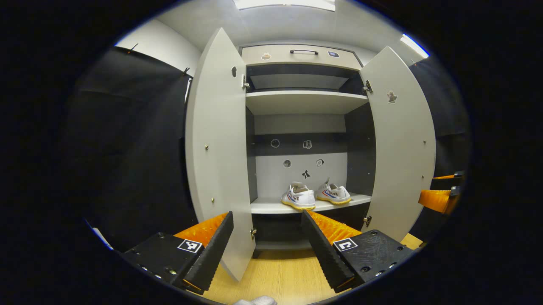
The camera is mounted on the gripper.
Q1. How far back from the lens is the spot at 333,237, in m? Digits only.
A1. 0.083

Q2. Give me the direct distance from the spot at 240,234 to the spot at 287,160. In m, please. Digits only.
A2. 0.460

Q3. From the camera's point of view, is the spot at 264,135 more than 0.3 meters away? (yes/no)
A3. yes

